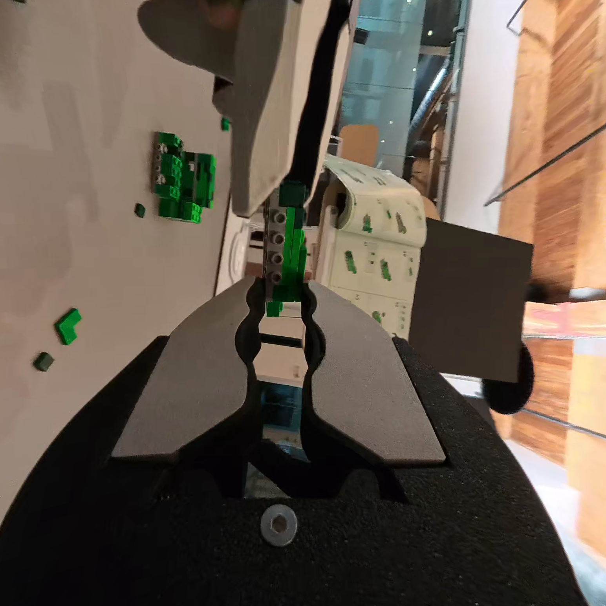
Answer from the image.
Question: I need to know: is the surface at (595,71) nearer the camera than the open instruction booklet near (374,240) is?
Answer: no

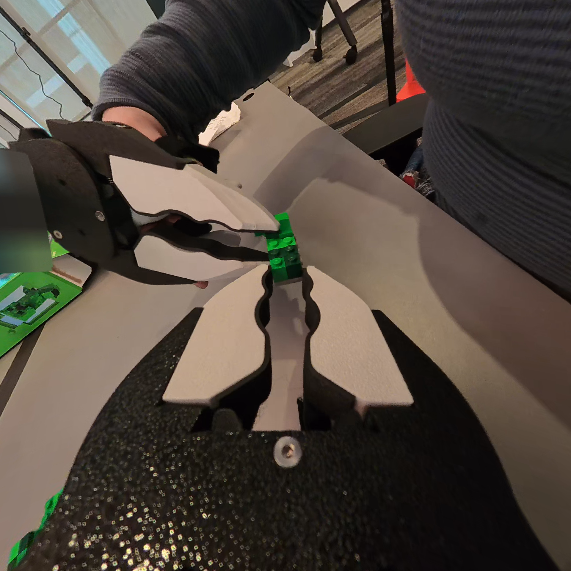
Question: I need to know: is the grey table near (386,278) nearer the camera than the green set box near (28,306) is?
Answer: yes

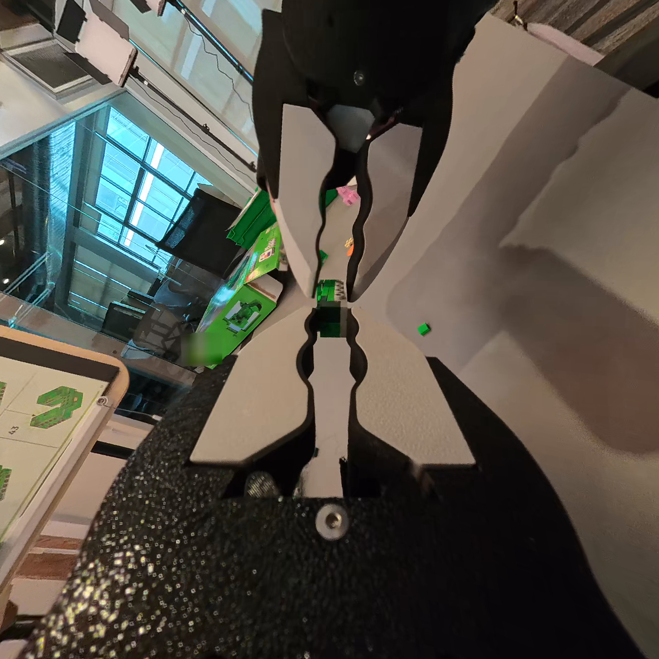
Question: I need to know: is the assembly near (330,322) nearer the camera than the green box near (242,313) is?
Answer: yes

